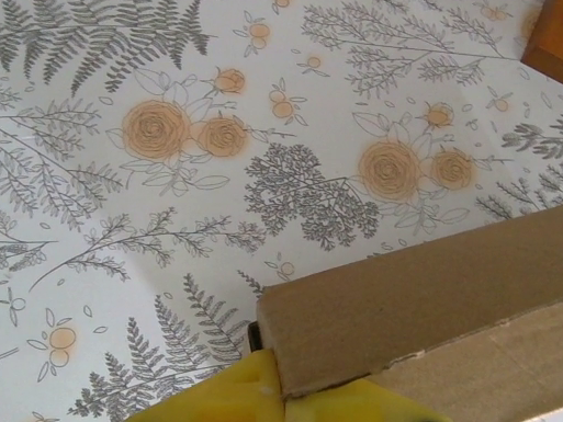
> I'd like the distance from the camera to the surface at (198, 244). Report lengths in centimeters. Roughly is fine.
Approximately 24 cm
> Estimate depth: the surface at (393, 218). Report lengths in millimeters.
Approximately 261 mm
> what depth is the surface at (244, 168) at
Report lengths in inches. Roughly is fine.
Approximately 10 in
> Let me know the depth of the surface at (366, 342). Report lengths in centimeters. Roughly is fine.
Approximately 9 cm
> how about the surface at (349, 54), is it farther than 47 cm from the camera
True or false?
False
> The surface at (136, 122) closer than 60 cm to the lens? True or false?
True
